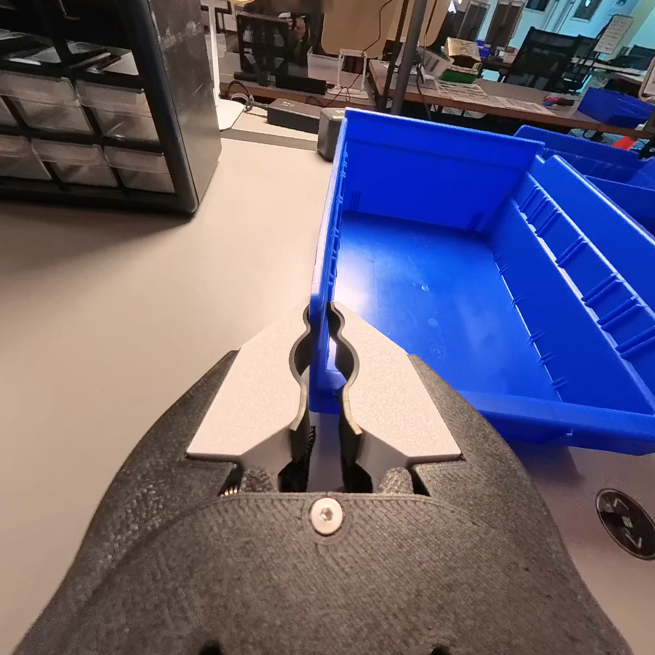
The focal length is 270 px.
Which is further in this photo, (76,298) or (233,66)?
(233,66)

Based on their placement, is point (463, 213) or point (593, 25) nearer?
point (463, 213)

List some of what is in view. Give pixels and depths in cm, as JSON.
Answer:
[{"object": "black cabinet", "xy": [177, 106], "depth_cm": 23.9}, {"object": "round black sticker", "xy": [627, 524], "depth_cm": 16.5}]

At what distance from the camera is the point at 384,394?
0.081 meters

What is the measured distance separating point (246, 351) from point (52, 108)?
1.027 ft

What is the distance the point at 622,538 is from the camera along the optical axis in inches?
6.31

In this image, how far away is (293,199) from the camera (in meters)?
0.355

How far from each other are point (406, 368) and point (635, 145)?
184.73 inches

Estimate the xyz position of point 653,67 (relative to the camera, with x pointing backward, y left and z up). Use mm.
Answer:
(-1666, -1974, 1577)

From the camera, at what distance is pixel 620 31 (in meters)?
3.472

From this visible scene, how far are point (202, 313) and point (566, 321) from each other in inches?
11.49

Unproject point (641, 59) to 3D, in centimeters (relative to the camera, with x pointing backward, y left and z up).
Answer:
(-413.7, -472.2, 403.9)

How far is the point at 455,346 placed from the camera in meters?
0.234

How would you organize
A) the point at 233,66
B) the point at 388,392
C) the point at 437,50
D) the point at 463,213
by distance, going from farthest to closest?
the point at 437,50 > the point at 233,66 > the point at 463,213 > the point at 388,392

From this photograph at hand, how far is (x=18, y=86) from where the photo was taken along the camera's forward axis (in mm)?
218

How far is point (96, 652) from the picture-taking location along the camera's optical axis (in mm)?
36

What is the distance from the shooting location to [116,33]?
204 millimetres

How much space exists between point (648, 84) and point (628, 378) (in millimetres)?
2806
